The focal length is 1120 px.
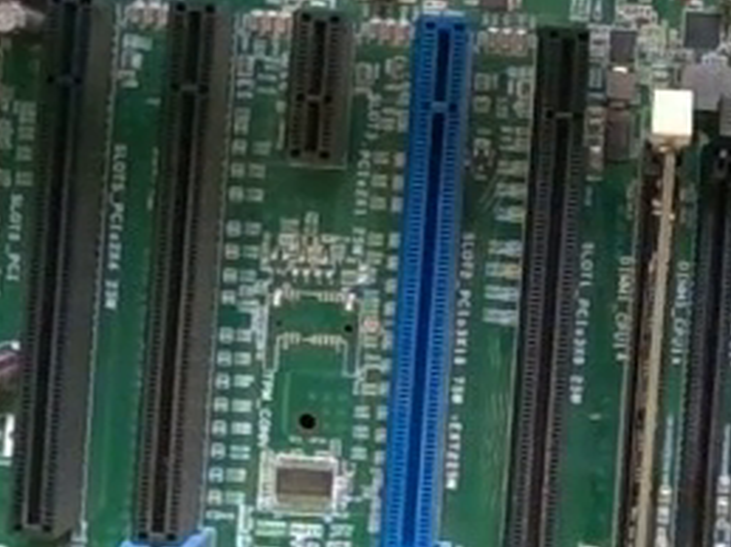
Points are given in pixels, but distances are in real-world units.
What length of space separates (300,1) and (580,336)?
7.6cm

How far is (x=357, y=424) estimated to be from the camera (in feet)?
0.649

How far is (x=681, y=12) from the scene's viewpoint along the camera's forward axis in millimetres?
186

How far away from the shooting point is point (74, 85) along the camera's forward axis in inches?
7.64

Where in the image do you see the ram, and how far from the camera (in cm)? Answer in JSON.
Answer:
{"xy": [642, 387], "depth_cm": 18.9}

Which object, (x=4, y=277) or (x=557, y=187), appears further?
(x=4, y=277)

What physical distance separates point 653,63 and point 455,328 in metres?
0.058

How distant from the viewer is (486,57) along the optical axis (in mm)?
192

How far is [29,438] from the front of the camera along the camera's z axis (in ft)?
0.648

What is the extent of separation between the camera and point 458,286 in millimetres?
194

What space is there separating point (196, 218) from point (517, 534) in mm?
75

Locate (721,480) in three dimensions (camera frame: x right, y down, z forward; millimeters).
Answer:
(61, 36, 188)

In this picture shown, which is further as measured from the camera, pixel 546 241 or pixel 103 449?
pixel 103 449

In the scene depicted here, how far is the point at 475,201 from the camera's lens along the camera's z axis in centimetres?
19.3

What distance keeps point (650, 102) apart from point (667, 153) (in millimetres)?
12

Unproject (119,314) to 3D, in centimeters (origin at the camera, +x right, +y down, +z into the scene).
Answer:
(-4.1, 0.7, 20.3)

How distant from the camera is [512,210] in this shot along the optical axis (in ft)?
0.631
